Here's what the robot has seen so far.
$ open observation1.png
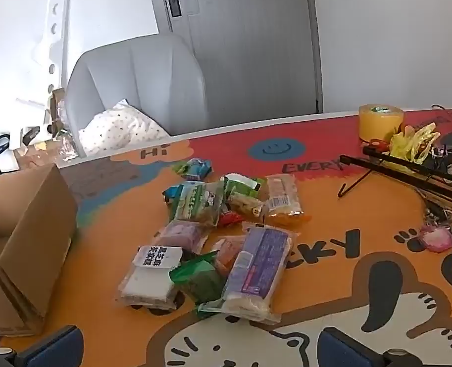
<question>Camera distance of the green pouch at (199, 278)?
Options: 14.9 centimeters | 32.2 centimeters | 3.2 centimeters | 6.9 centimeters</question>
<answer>32.2 centimeters</answer>
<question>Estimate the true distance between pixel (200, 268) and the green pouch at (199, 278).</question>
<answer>0.9 centimeters</answer>
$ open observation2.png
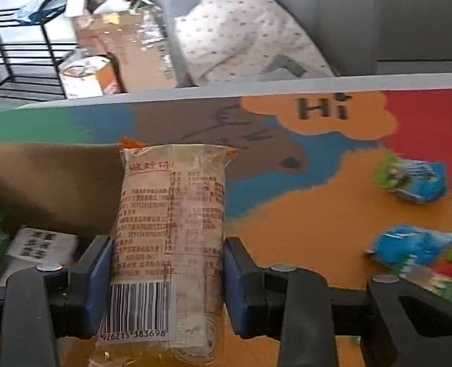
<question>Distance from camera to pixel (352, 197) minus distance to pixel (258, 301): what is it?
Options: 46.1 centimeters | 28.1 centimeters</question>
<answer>28.1 centimeters</answer>
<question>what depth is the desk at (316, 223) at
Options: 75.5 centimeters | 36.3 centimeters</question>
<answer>36.3 centimeters</answer>
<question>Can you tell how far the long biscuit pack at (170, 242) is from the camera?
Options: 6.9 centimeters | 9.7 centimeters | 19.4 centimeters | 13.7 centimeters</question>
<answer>13.7 centimeters</answer>
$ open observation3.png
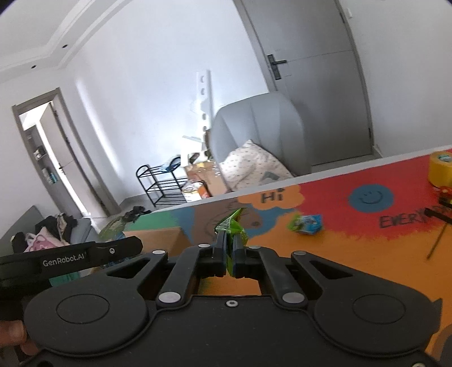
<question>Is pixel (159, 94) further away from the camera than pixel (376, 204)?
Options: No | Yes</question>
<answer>Yes</answer>
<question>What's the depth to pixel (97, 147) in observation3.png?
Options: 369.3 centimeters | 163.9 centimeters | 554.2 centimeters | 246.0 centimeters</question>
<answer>246.0 centimeters</answer>
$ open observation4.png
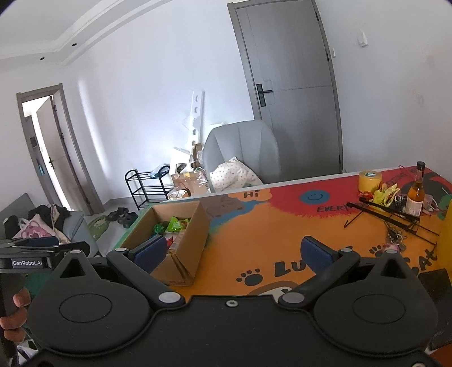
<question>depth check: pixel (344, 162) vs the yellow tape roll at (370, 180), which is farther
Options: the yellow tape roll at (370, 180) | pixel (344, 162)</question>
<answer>pixel (344, 162)</answer>
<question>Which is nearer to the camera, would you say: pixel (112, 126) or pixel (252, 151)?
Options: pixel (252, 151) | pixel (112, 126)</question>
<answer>pixel (252, 151)</answer>
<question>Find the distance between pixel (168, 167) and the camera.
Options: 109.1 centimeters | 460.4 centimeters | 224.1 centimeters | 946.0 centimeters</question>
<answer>224.1 centimeters</answer>
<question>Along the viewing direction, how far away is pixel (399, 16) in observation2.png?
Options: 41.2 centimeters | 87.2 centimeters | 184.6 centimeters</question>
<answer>184.6 centimeters</answer>
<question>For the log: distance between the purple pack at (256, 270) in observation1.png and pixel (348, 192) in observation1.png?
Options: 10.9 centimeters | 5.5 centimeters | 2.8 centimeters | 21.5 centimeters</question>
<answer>21.5 centimeters</answer>
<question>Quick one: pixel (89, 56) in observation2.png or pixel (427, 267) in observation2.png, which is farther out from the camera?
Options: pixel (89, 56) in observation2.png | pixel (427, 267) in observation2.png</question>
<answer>pixel (89, 56) in observation2.png</answer>
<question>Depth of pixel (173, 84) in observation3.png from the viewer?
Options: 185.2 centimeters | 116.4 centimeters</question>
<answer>185.2 centimeters</answer>
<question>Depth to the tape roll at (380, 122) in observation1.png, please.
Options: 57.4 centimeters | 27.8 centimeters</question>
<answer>57.4 centimeters</answer>
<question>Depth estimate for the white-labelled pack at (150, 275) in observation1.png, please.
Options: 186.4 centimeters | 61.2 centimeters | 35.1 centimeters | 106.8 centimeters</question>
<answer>35.1 centimeters</answer>
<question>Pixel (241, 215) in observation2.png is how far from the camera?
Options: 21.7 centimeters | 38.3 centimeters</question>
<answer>38.3 centimeters</answer>
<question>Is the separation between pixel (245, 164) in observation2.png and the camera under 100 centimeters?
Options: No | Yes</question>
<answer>Yes</answer>
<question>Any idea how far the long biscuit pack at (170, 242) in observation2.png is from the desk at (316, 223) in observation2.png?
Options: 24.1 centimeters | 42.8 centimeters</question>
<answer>24.1 centimeters</answer>
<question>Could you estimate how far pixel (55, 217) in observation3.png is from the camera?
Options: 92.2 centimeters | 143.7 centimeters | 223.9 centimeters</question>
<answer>143.7 centimeters</answer>
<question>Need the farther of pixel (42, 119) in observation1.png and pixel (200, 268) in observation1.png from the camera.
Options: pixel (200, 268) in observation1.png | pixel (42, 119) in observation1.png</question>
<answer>pixel (42, 119) in observation1.png</answer>
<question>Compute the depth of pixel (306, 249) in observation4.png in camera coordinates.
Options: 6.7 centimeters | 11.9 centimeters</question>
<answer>11.9 centimeters</answer>
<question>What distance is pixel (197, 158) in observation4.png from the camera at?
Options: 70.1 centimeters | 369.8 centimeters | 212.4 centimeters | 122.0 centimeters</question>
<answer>212.4 centimeters</answer>
